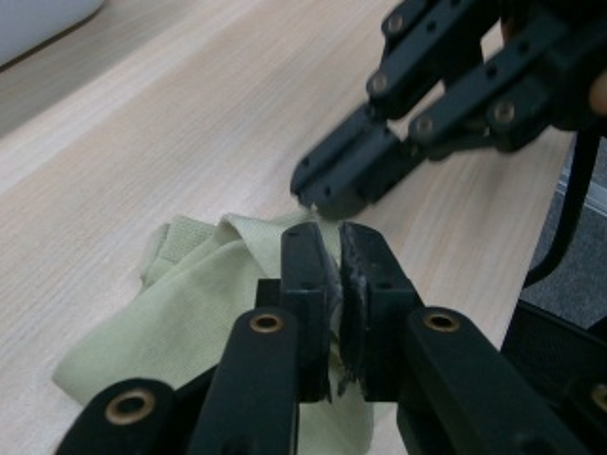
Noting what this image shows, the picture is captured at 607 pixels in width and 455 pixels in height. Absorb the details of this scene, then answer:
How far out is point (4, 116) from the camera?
0.173 meters

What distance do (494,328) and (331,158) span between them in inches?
3.68

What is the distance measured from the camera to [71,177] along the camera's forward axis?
0.165m

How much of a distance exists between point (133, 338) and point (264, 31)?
0.614 ft

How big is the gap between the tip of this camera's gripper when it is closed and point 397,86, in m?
0.065

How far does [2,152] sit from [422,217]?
179 mm

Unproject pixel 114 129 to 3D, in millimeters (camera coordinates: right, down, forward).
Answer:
(-83, -43, 180)

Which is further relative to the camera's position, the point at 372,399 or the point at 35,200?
the point at 35,200

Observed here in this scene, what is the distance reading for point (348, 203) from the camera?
0.141 meters

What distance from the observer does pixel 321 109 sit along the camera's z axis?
20.8cm

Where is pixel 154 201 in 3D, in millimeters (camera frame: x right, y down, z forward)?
(-60, -10, 166)

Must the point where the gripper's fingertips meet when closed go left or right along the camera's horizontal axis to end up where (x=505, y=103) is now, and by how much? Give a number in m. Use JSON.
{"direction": "right", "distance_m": 0.050}

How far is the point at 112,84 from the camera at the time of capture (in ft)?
0.633

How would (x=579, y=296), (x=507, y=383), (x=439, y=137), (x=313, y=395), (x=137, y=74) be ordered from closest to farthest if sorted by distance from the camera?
(x=507, y=383), (x=313, y=395), (x=439, y=137), (x=137, y=74), (x=579, y=296)

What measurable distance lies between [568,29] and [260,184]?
4.62 inches

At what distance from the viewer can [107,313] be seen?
5.55 inches

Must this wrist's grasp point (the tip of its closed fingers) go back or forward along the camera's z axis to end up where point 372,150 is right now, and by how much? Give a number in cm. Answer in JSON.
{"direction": "forward", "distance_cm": 2.0}

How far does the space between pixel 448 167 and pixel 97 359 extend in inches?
6.67

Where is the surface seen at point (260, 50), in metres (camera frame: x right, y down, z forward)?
(-0.023, -0.096, 0.223)

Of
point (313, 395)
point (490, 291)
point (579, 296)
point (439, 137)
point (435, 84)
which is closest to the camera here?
point (313, 395)

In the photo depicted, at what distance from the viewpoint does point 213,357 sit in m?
0.120

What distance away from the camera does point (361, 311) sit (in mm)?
80

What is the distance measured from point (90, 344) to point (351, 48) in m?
0.204

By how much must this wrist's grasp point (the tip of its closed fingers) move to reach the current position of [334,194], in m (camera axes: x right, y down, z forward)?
(0.003, -0.018, 0.023)

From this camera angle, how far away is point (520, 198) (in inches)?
7.84

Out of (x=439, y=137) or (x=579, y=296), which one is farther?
(x=579, y=296)

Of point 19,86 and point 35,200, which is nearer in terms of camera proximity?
point 35,200
